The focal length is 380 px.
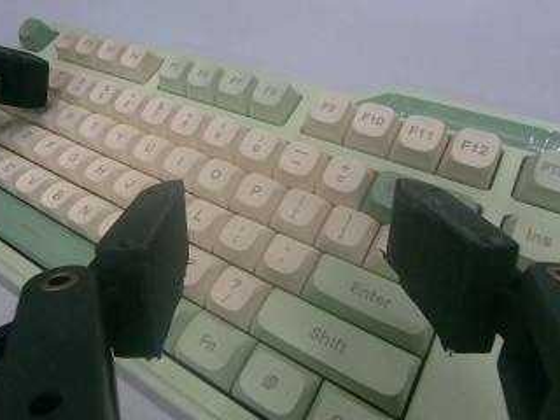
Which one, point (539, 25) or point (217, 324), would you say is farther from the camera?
point (539, 25)

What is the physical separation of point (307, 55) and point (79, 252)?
0.588ft

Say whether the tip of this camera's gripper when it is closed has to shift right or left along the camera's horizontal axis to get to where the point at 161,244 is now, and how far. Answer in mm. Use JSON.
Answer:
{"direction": "left", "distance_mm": 28}

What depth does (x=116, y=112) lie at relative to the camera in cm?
18.4

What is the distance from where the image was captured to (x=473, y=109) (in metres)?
0.156

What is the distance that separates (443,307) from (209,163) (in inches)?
4.21

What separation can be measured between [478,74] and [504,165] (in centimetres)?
9.8

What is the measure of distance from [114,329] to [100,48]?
0.190 meters

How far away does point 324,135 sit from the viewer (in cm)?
15.9

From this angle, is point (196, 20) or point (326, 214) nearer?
point (326, 214)

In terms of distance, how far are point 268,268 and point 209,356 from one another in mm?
34

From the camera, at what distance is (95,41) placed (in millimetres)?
211

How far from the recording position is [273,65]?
0.242 metres

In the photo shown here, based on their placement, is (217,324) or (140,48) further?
(140,48)

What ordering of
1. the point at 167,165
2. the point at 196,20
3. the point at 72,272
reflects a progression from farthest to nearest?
the point at 196,20 → the point at 167,165 → the point at 72,272

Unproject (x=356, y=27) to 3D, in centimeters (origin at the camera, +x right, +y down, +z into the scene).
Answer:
(5.0, -12.1, 25.2)

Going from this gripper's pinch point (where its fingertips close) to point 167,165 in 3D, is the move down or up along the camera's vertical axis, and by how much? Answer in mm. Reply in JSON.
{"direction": "up", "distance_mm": 26}

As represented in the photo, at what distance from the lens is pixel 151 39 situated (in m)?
0.279

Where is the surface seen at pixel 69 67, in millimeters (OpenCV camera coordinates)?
(-124, -84, 217)

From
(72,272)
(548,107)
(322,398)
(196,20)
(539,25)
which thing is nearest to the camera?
(72,272)

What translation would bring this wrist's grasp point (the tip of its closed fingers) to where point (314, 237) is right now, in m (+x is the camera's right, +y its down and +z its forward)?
(0.009, 0.003, 0.024)

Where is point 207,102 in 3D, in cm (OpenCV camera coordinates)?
(-3.5, -5.2, 18.3)

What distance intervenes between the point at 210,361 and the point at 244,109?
109mm

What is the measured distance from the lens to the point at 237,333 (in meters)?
0.121

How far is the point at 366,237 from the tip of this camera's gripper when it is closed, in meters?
0.032

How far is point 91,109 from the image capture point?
7.60 inches

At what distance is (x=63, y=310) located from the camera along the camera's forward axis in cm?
5.9
